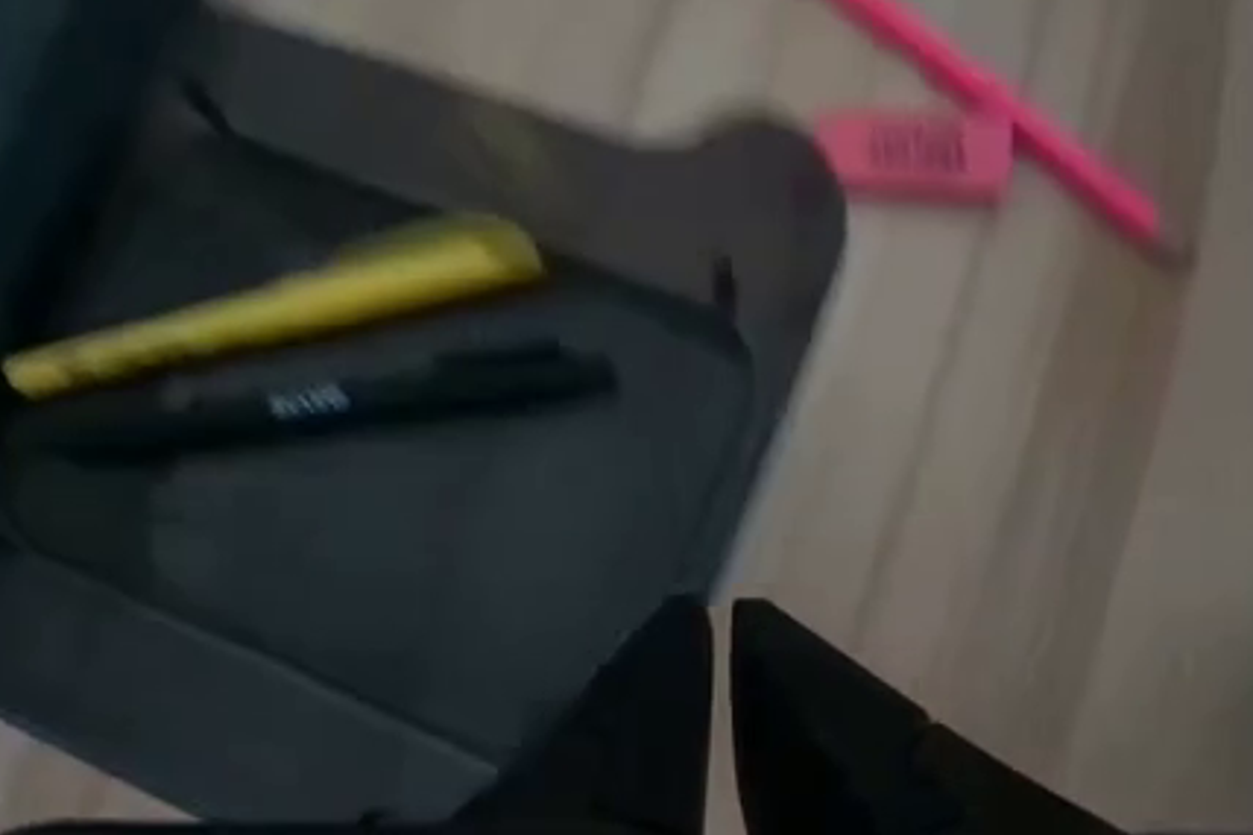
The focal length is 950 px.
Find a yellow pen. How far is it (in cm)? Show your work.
Position in the image: (420, 268)
Endpoints: (3, 371), (529, 239)
Size in the image = sqrt((529 - 3)**2 + (371 - 239)**2) = 542 px
Real size ~ 13.7 cm
Distance = focal length * real size / size in the image = 950 * 13.7 / 542 = 24.0 cm
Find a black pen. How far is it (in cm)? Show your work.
Position in the image: (516, 376)
Endpoints: (39, 441), (611, 364)
Size in the image = sqrt((611 - 39)**2 + (441 - 364)**2) = 577 px
Real size ~ 14.6 cm
Distance = focal length * real size / size in the image = 950 * 14.6 / 577 = 24.0 cm
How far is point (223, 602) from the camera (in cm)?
23.1
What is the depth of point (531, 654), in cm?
22.2
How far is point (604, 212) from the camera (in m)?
0.236
